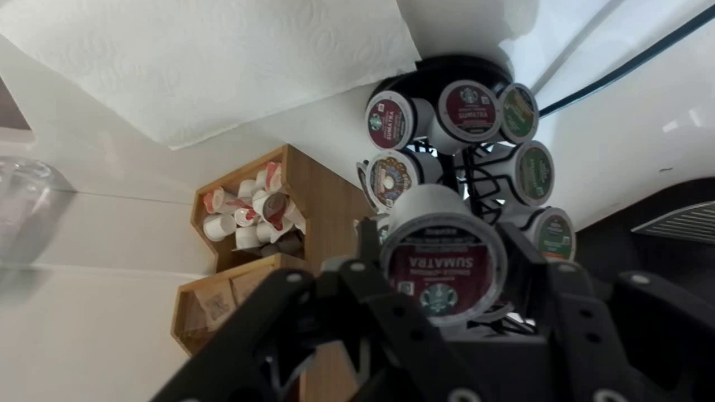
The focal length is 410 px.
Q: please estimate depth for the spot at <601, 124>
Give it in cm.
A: about 44.4 centimeters
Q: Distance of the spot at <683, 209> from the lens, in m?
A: about 0.561 meters
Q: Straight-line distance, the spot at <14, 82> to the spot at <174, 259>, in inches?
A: about 10.1 inches
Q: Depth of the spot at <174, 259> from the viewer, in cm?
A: about 53.3 centimeters
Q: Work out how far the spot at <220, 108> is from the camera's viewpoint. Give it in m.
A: about 0.391 meters
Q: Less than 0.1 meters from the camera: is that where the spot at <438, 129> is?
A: no
